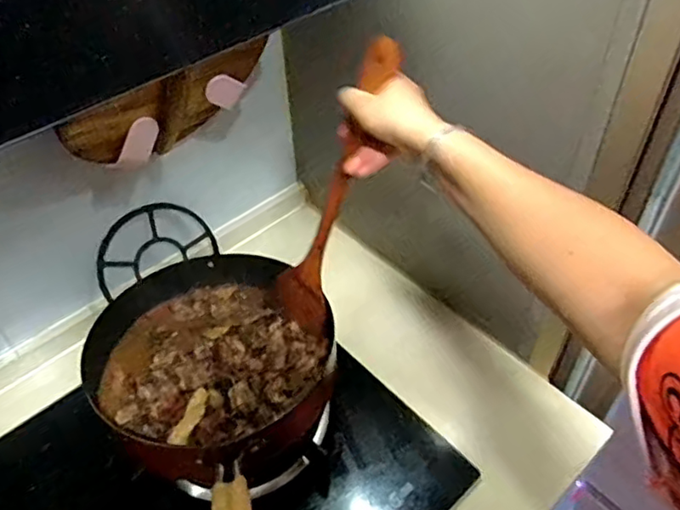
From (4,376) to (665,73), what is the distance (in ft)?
2.699

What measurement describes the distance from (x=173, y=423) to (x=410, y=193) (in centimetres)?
45.0

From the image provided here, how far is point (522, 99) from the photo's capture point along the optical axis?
1.967 ft

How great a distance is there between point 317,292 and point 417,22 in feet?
1.070

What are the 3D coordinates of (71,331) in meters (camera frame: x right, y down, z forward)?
(-0.376, 0.106, 0.818)

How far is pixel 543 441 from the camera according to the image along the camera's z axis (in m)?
0.713

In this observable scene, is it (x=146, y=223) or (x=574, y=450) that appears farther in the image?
(x=146, y=223)

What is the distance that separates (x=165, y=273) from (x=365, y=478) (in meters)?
0.352

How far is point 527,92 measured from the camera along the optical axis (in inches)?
23.20

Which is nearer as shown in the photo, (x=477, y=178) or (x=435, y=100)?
(x=477, y=178)

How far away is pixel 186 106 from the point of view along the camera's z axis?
2.288 feet

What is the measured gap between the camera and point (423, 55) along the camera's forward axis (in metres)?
0.667

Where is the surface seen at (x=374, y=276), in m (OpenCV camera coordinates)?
(0.047, 0.030, 0.838)

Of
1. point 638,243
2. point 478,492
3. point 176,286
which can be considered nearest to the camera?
point 638,243

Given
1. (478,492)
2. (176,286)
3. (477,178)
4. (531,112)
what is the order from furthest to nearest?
(176,286) → (478,492) → (531,112) → (477,178)

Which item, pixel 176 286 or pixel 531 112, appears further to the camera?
pixel 176 286

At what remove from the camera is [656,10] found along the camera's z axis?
0.450 meters

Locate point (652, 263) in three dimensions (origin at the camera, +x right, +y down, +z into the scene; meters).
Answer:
(0.205, 0.006, 0.396)

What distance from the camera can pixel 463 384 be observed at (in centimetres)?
76.4

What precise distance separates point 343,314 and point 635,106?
0.441 metres

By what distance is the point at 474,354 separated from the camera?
799 mm

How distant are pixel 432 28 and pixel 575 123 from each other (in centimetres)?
18.8

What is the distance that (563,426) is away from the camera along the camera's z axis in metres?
0.725
